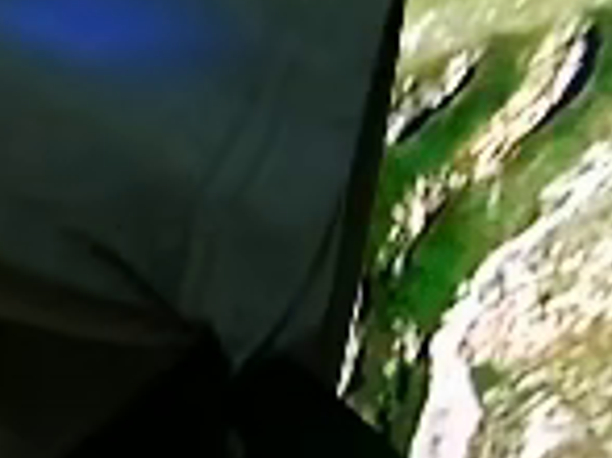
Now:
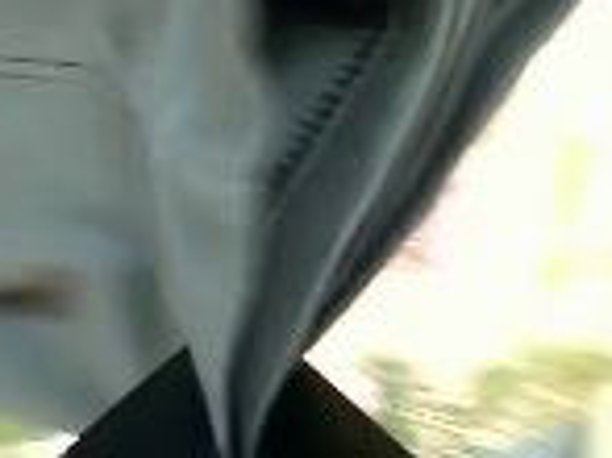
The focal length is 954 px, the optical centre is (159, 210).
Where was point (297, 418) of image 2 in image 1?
on the gripper
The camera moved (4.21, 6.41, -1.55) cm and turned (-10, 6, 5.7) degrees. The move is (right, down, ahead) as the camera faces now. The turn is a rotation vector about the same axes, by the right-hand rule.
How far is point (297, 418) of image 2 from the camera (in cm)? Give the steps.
Match in image 1: it moves with the camera, so can't triangulate
Estimated depth ≈ 12.6 cm
